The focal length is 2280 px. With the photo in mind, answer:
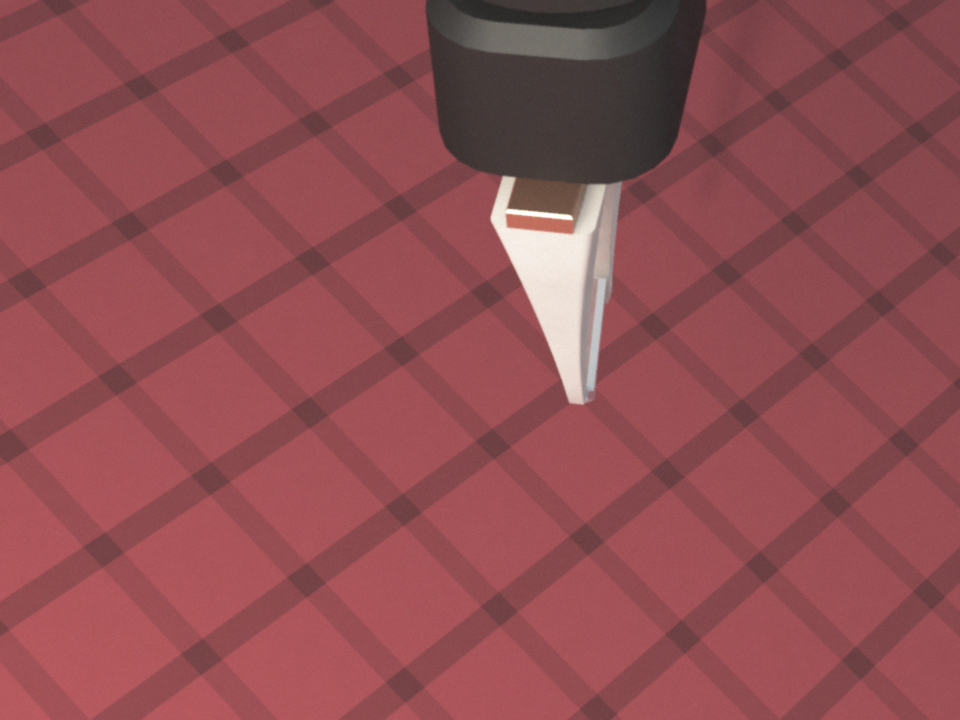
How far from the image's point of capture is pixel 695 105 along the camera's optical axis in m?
0.873

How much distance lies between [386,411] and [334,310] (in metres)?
0.041

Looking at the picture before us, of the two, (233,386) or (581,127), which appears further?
(233,386)

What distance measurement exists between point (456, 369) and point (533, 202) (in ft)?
0.780

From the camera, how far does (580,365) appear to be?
0.589 metres

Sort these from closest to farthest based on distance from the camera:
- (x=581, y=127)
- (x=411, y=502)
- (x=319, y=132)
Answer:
1. (x=581, y=127)
2. (x=411, y=502)
3. (x=319, y=132)

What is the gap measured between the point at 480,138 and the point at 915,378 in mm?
352

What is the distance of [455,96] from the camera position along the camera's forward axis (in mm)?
513

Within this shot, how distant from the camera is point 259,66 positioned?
0.808 m

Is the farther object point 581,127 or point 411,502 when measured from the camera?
point 411,502

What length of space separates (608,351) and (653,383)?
0.062 ft

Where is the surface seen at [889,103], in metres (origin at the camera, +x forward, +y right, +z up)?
(0.912, 0.164, 0.103)

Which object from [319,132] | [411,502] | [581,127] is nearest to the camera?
[581,127]

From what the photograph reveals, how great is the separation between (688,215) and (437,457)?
0.161m

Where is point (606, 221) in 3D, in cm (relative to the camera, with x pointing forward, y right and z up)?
(61.3, 3.4, 3.7)

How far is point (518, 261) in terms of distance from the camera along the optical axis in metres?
0.543

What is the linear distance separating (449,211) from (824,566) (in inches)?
7.03

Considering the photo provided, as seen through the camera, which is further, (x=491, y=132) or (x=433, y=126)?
(x=433, y=126)

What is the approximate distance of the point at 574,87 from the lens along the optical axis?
49.9cm

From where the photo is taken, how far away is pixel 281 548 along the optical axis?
0.695 meters

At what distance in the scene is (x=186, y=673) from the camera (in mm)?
659

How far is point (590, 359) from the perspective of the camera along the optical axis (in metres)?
0.626

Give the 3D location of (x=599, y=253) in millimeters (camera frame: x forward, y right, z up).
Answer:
(623, 33, 29)
